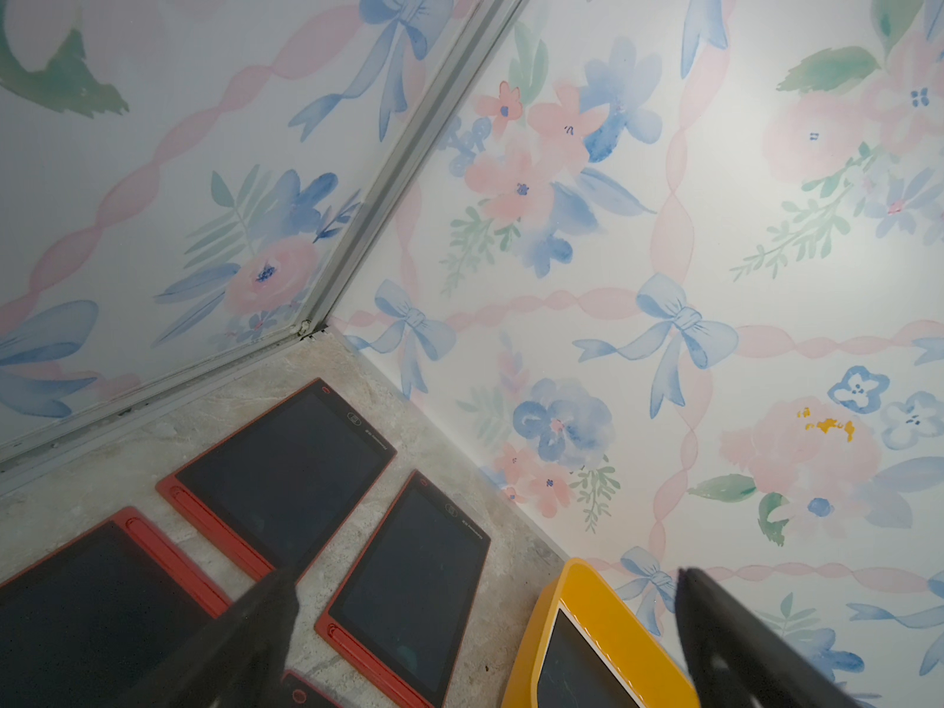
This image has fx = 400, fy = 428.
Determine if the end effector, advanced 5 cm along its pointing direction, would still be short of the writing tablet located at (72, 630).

yes

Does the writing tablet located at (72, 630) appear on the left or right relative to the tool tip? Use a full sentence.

For alignment with the writing tablet located at (72, 630), the direction of travel is left.

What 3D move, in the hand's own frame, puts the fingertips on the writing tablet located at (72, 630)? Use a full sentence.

The hand-frame displacement from the fingertips to the writing tablet located at (72, 630) is 26.8 cm to the left, 17.2 cm down and 9.2 cm forward.

